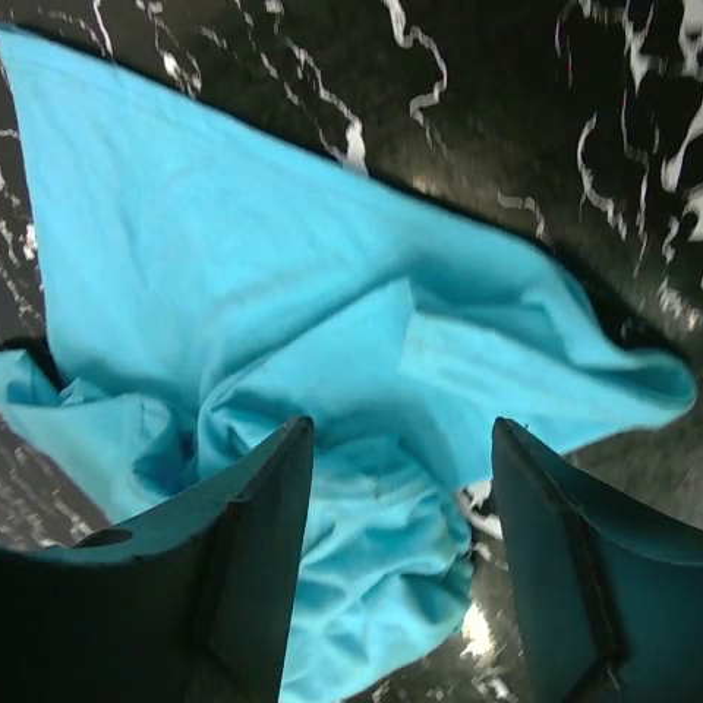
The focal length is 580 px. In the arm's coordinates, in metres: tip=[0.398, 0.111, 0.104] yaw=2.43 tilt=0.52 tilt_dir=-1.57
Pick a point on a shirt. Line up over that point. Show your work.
Shirt: pixel (299, 337)
Where the gripper would land: (467, 329)
Offset right in the image ≈ -0.080 m
Offset up in the image ≈ -0.024 m
Image right, in the arm's axes = (cos(yaw), sin(yaw)) = (cos(2.43), sin(2.43)) = (-0.757, 0.653)
Image up, in the arm's axes = (-sin(yaw), cos(yaw)) = (-0.653, -0.757)
Move = offset right * image right + offset up * image up = -0.080 * (-0.757, 0.653) + (-0.024) * (-0.653, -0.757) = (0.076, -0.034) m
New position = tip + move = (0.398, 0.111) + (0.076, -0.034) = (0.474, 0.077) m
Distance to move = sqrt(0.076^2 + (-0.034)^2) = 0.083 m
Lined up to begin with (within 0.02 m)? 0.083 >= 0.02, so no
